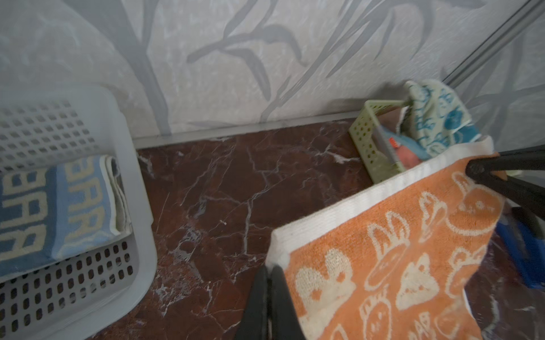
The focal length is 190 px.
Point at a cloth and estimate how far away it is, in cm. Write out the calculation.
Pixel: (63, 210)
Edges: (46, 167), (66, 258)
Span in the image = √((66 - 46)² + (258 - 167)²) = 93 px
Real span ≈ 12.4 cm
Distance = focal length × real span / span in the image = 190 × 12.4 / 93 = 25.3 cm
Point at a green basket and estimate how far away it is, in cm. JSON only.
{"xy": [383, 165], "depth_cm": 38.7}
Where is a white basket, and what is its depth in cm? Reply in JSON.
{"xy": [59, 125], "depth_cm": 25.3}
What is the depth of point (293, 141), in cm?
42.3
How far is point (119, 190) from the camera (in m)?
0.266
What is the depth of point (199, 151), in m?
0.357
